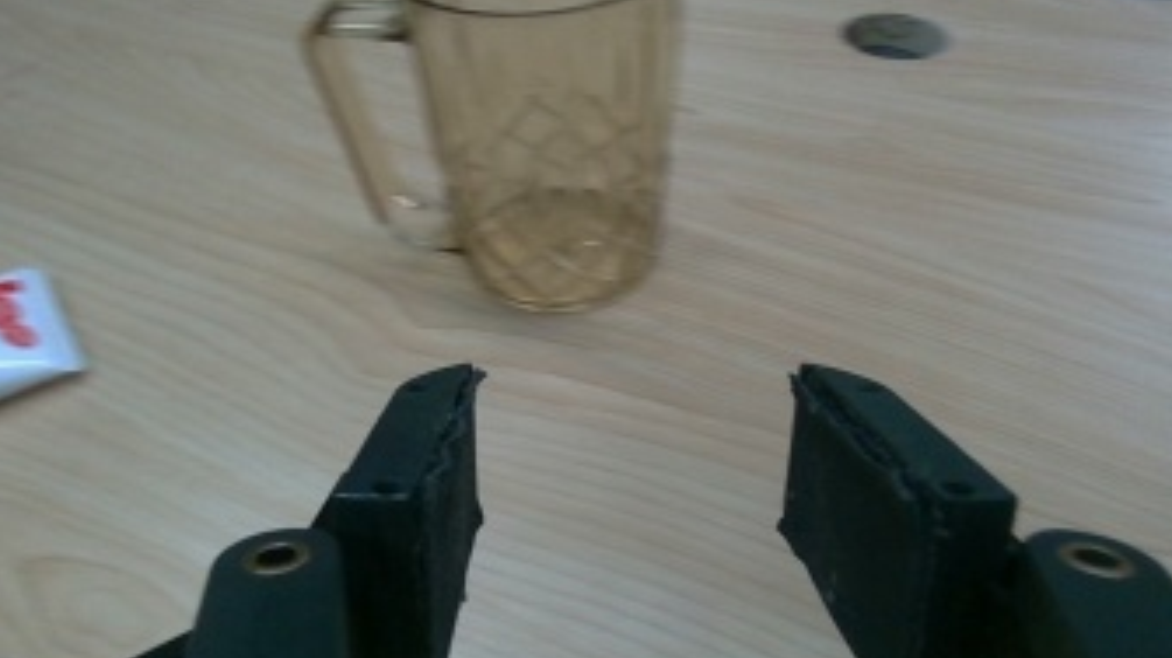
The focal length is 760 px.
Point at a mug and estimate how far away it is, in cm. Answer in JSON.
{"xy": [540, 120], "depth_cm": 20.2}
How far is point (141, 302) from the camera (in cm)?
26.7
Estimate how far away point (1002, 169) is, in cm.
29.1
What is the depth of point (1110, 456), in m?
0.203
